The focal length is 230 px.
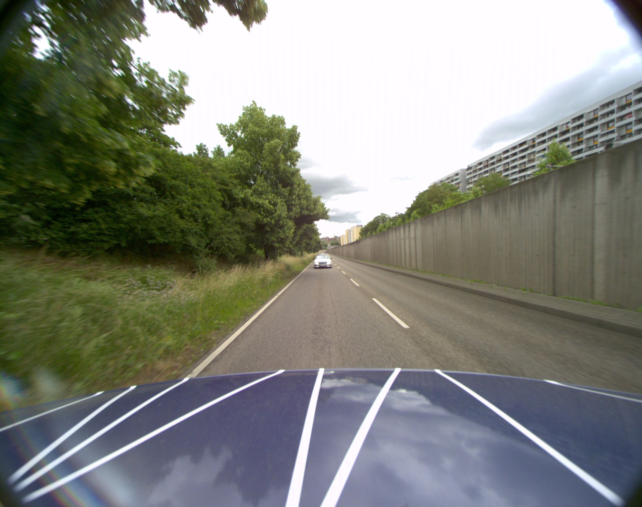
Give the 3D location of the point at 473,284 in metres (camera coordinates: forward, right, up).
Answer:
(9.01, 6.06, -1.15)

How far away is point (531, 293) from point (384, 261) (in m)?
15.8

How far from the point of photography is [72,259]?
5.88 metres

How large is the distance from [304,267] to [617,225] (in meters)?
22.3

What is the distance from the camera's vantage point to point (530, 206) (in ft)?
21.2

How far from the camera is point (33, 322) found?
3.11 meters

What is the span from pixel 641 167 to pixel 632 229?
1139 millimetres

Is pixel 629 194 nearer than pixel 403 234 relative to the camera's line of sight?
Yes

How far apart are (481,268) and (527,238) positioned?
2214 mm

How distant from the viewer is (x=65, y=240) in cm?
586

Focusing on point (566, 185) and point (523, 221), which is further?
point (523, 221)

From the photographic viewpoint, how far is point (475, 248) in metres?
8.90

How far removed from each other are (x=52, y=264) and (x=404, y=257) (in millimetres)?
17068

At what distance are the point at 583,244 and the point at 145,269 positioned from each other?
12.1 m

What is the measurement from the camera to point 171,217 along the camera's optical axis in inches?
286

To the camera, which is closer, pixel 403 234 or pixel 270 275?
pixel 270 275

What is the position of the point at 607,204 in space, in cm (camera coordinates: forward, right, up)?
(470, 596, 108)

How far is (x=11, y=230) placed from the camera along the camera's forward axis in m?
4.88

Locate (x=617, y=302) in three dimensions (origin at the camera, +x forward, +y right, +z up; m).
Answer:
(4.67, 6.11, -0.95)

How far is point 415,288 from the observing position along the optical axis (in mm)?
9757

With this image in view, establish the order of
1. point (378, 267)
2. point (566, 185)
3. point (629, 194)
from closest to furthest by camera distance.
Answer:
1. point (629, 194)
2. point (566, 185)
3. point (378, 267)

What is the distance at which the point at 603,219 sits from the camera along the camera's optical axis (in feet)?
15.8

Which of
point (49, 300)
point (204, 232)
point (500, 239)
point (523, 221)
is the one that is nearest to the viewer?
point (49, 300)
